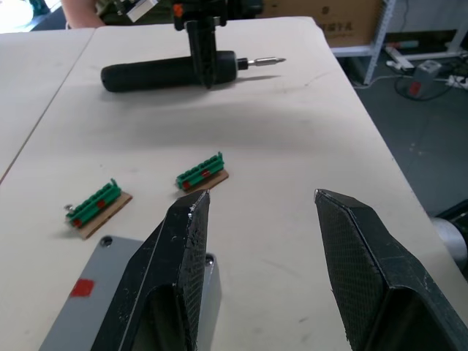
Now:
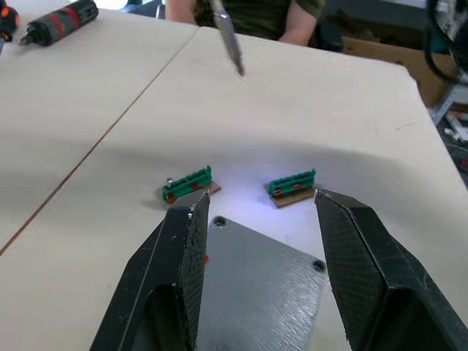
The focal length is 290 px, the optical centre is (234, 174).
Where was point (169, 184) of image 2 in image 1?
[71, 211]
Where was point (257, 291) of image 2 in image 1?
hidden
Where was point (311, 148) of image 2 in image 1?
[221, 128]
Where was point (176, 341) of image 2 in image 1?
on the gripper
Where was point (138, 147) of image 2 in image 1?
[42, 178]
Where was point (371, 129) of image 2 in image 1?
[281, 91]
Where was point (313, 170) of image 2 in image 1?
[219, 153]
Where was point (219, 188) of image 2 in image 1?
[131, 197]
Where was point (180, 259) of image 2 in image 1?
on the gripper
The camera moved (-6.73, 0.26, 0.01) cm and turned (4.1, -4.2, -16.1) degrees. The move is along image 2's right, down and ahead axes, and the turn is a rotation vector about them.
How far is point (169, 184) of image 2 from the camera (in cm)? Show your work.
Match in image 1: (71, 211)
Lens distortion: small
Corrected for the turn = (71, 211) rotated by (-4.1, 4.2, 16.1) degrees = (90, 188)
Parallax in x = 90 - 169 = -79 px
Pixels from centre = 90 - 234 = -144 px
Depth = (focal length * move right - pixels from centre * move ahead) / parallax = (290 * (-6.73) - (-144) * 0.01) / (-79) = (-1951.7 - (-1.44)) / (-79) = -1950.26 / (-79) = 24.7 cm
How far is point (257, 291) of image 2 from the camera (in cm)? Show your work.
Match in image 1: hidden, so can't triangulate
Depth ~ 14.7 cm
